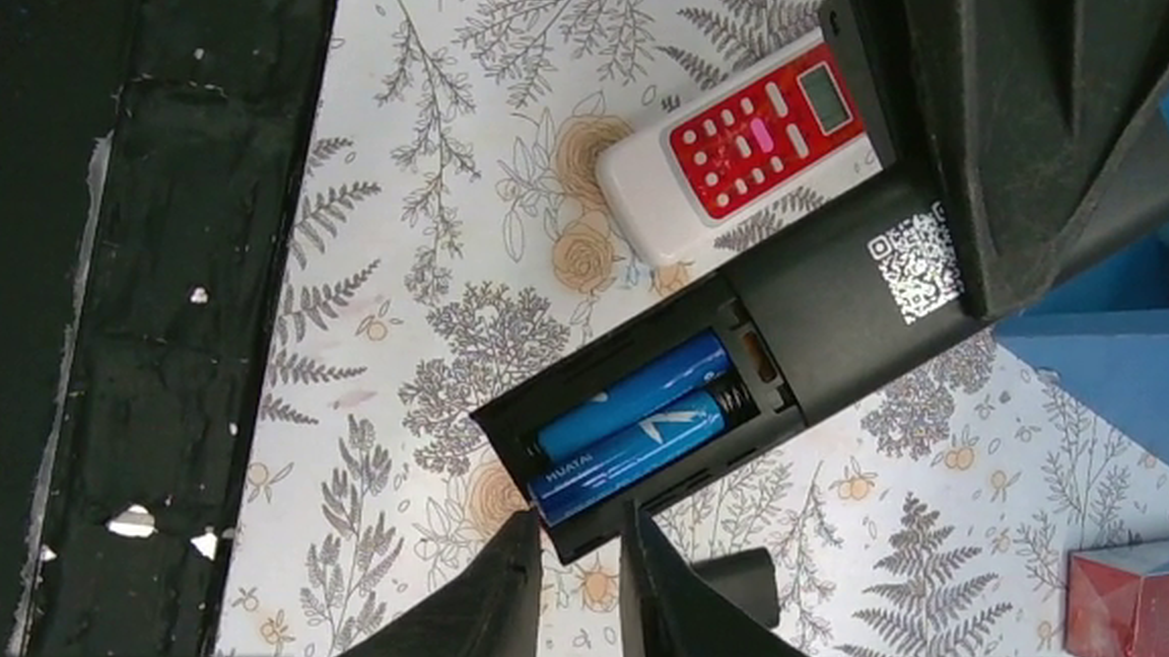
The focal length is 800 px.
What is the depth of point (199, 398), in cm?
30.7
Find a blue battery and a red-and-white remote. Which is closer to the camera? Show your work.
Blue battery: pixel (697, 361), depth ~ 16.2 cm
Red-and-white remote: pixel (778, 130), depth ~ 33.3 cm
Comparison: 16.2 < 33.3
Answer: blue battery
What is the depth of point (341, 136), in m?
0.307
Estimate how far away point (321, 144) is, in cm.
30.6
